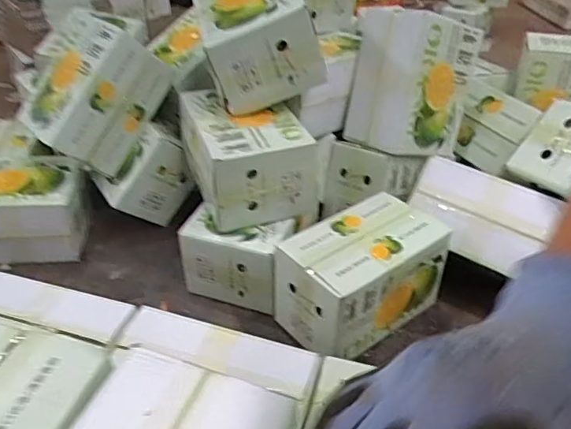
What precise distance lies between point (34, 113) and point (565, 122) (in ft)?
3.314

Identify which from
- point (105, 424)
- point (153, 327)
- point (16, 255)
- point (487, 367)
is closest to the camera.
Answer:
point (487, 367)

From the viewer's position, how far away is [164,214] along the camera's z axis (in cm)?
116.9

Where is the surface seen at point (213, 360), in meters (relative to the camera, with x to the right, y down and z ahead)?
(-0.091, 0.183, 0.643)

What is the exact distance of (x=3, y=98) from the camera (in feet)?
7.132

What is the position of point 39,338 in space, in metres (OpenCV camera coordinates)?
(-0.212, 0.107, 0.441)

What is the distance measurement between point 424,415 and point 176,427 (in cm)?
22.0

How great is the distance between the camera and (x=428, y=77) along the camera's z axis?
3.213 ft

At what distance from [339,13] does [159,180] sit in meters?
0.581

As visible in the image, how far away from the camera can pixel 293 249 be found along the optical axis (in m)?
0.833

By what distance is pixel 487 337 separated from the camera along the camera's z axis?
24.4cm

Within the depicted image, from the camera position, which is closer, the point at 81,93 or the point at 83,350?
the point at 83,350

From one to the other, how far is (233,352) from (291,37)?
1.707ft

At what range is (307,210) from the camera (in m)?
0.966

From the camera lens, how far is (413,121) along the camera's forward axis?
3.290 feet

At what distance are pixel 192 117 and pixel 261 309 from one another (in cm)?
37.9

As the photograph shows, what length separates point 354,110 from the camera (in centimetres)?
107.4

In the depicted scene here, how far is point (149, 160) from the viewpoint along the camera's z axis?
3.516ft

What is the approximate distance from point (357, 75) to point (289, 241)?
0.416m

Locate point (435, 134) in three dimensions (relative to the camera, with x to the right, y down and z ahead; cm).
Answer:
(30.6, -16.4, 106.1)

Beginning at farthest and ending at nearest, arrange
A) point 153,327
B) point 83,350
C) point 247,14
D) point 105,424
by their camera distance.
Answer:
1. point 247,14
2. point 153,327
3. point 83,350
4. point 105,424

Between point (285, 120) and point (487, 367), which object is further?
point (285, 120)

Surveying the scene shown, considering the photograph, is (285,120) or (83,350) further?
(285,120)
